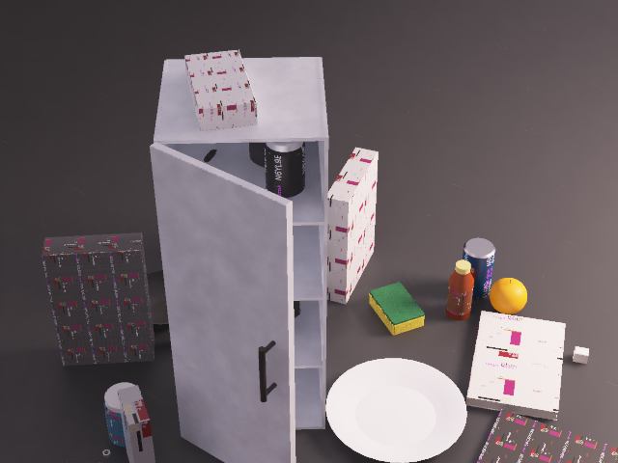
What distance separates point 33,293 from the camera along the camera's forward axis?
2.38 metres

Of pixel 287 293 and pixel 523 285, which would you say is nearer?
pixel 287 293

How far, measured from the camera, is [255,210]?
1.59 meters

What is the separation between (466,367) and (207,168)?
0.83 meters

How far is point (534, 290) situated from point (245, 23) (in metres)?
1.39

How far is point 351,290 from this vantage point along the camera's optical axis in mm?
2363

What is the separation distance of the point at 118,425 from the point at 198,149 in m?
0.52

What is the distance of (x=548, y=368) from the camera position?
7.109 feet

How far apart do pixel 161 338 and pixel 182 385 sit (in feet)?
1.06

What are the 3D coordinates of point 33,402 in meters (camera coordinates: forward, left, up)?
(2.129, 0.527, -0.327)

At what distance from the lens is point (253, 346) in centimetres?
176.5

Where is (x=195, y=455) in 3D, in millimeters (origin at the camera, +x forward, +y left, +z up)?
(2026, 206, -408)

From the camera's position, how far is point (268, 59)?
186.0cm

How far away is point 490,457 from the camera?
2005 mm

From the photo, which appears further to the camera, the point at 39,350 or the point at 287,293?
the point at 39,350

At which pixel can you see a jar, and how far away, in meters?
(285, 168), 1.781 meters

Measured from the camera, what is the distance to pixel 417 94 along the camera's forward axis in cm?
301.5

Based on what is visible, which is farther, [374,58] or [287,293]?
[374,58]
